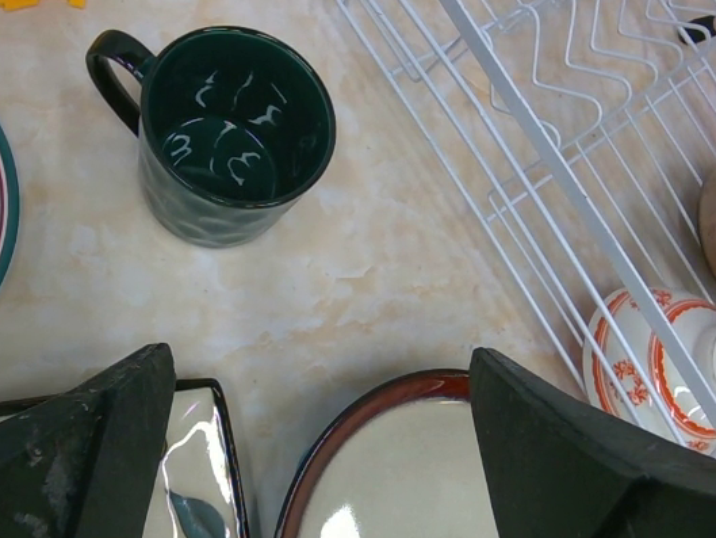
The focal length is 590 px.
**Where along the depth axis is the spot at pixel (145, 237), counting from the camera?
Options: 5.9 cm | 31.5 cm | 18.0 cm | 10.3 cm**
31.5 cm

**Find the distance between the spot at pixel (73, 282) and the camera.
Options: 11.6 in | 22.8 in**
11.6 in

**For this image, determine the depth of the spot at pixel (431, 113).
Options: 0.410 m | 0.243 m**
0.410 m

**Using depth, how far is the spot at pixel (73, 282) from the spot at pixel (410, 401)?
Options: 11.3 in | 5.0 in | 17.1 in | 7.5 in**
7.5 in

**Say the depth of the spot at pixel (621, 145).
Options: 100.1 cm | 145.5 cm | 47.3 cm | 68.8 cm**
47.3 cm

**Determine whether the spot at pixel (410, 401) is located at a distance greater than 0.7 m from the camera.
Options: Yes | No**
No

